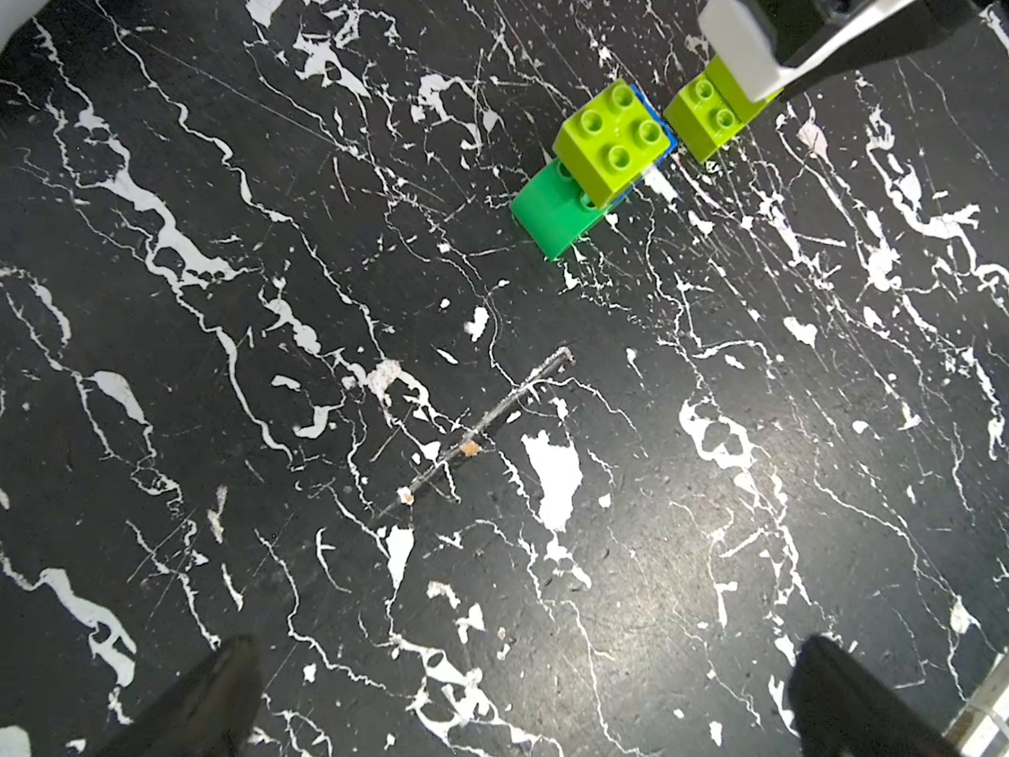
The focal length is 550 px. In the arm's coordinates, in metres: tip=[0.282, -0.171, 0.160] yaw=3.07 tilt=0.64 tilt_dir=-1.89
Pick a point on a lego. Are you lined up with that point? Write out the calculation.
Lego: at (556, 212)
Going straight down, the gripper lands at: (470, 534)
Gap right in the picture ≈ 0.035 m
Gap up in the picture ≈ 0.130 m
Picture right, in the arm's axes = (cos(yaw), sin(yaw)) = (cos(3.07), sin(3.07)) = (-0.997, 0.072)
Picture up, in the arm's axes = (-sin(yaw), cos(yaw)) = (-0.072, -0.997)
Move = gap right × picture right + gap up × picture up = 0.035 × (-0.997, 0.072) + 0.130 × (-0.072, -0.997) = (-0.044, -0.127) m
New position = tip + move = (0.282, -0.171) + (-0.044, -0.127) = (0.238, -0.298) m
Distance to move = √((-0.044)² + (-0.127)²) = 0.134 m
Lined up (within 0.02 m)? 0.134 ≥ 0.02, so no
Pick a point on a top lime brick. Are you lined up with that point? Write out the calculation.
Top lime brick: at (611, 140)
Going straight down, the gripper lands at: (470, 534)
Gap right in the picture ≈ 0.047 m
Gap up in the picture ≈ 0.143 m
Picture right, in the arm's axes = (cos(yaw), sin(yaw)) = (cos(3.07), sin(3.07)) = (-0.997, 0.072)
Picture up, in the arm's axes = (-sin(yaw), cos(yaw)) = (-0.072, -0.997)
Move = gap right × picture right + gap up × picture up = 0.047 × (-0.997, 0.072) + 0.143 × (-0.072, -0.997) = (-0.057, -0.139) m
New position = tip + move = (0.282, -0.171) + (-0.057, -0.139) = (0.225, -0.310) m
Distance to move = √((-0.057)² + (-0.139)²) = 0.150 m
Lined up (within 0.02 m)? 0.150 ≥ 0.02, so no
